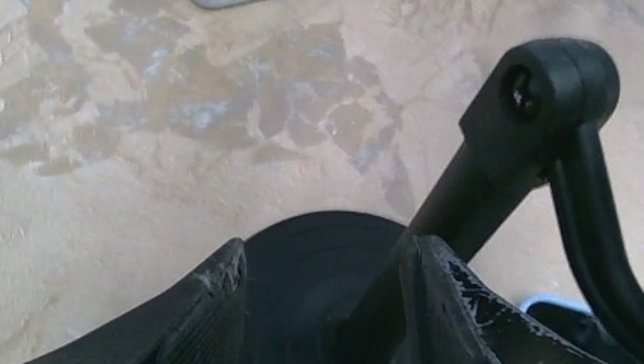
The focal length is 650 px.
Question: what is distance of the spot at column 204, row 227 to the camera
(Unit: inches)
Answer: roughly 9.8 inches

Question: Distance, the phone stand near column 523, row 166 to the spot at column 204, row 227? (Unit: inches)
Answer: roughly 6.0 inches

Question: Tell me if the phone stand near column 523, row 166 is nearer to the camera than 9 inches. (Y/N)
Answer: Y

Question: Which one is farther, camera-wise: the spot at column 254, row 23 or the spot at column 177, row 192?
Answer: the spot at column 254, row 23

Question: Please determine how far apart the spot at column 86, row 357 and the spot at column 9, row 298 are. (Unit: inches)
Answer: roughly 6.0 inches

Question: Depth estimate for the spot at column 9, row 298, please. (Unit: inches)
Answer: roughly 8.6 inches

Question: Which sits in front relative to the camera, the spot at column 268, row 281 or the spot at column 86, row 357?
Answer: the spot at column 86, row 357

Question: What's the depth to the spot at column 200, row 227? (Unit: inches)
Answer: roughly 9.8 inches

